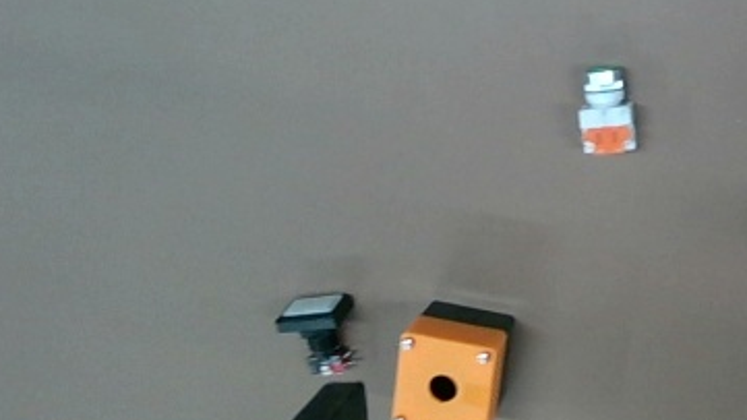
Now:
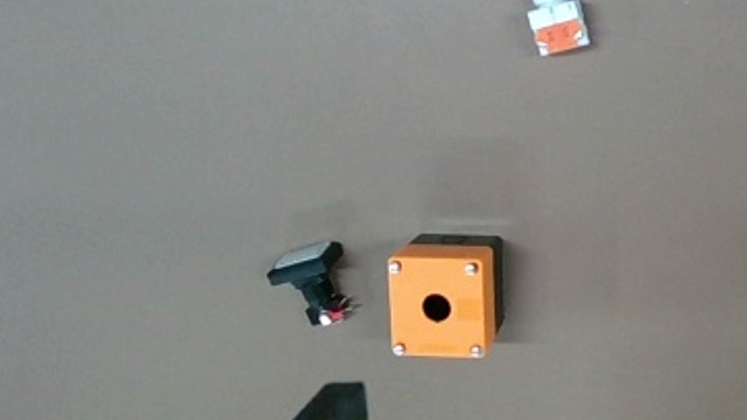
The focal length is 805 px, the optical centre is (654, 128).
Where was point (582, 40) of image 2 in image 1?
[629, 145]
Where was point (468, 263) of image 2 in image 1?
[482, 351]
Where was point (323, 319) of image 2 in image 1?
[325, 369]
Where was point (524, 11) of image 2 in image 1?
[575, 105]
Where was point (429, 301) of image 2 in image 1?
[436, 380]
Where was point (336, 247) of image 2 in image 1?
[347, 300]
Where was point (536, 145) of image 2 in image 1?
[565, 235]
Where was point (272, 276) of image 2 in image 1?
[280, 322]
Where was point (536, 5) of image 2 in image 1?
[590, 104]
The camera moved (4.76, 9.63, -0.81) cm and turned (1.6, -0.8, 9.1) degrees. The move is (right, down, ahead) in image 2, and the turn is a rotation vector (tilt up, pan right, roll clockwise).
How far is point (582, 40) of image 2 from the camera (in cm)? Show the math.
Match in image 1: (629, 145)
Lens distortion: small
Corrected for the turn = (629, 145) rotated by (-1.6, 0.8, -9.1) degrees = (645, 170)
Shift in y = 170 - 40 = 130 px
Pixels from centre = 170 - 128 = 42 px
Depth = (focal length · move down - pixels from centre · move ahead) / shift = (805 · 9.63 - 42 · (-0.81)) / 130 = (7752.15 - (-34.02)) / 130 = 7786.17 / 130 = 59.9 cm
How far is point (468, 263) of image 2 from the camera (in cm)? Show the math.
Match in image 1: (482, 351)
Lens distortion: small
Corrected for the turn = (482, 351) rotated by (-1.6, 0.8, -9.1) degrees = (532, 398)
Shift in y = 398 - 263 = 135 px
Pixels from centre = 398 - 128 = 270 px
Depth = (focal length · move down - pixels from centre · move ahead) / shift = (805 · 9.63 - 270 · (-0.81)) / 135 = (7752.15 - (-218.7)) / 135 = 7970.85 / 135 = 59.0 cm
